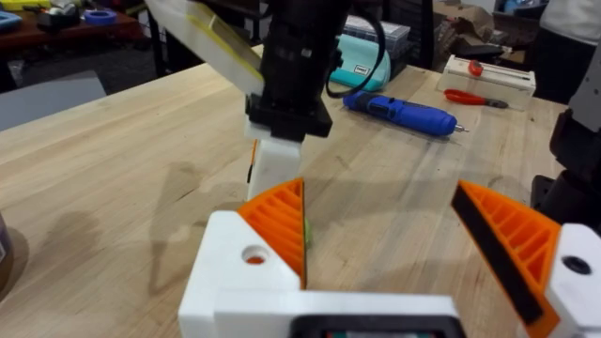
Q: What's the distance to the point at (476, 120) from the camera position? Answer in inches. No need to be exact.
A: In camera coordinates, the point at (476, 120) has a depth of 26 in.
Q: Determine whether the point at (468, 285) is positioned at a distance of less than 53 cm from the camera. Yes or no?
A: Yes
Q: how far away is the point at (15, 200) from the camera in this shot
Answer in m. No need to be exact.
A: The point at (15, 200) is at a depth of 0.39 m.
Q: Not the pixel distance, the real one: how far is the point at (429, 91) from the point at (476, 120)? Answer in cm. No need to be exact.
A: The straight-line distance between the point at (429, 91) and the point at (476, 120) is 14 cm.
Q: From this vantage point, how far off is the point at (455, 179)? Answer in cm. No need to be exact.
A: The range from the camera to the point at (455, 179) is 50 cm.
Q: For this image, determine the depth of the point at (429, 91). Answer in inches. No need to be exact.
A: The distance between the lens and the point at (429, 91) is 31 in.
